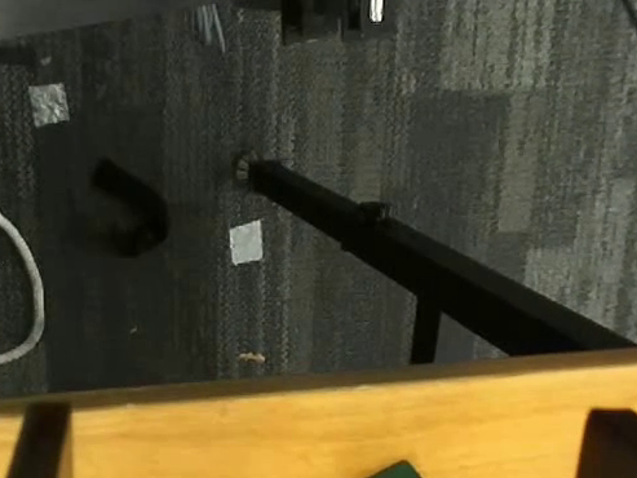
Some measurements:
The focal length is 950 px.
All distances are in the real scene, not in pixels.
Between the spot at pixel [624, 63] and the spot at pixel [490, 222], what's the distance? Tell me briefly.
Roughly 0.30 metres.
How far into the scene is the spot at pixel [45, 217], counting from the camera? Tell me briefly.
Close to 1.30 metres.
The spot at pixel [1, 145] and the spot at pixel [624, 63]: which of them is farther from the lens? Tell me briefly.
The more distant is the spot at pixel [624, 63].
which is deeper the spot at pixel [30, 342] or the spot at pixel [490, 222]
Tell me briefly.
That would be the spot at pixel [490, 222].
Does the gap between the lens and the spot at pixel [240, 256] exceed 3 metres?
No
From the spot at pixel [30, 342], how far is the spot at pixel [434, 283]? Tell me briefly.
The distance is about 0.72 metres.
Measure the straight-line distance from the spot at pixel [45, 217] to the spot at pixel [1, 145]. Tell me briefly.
Somewhere around 0.12 metres.
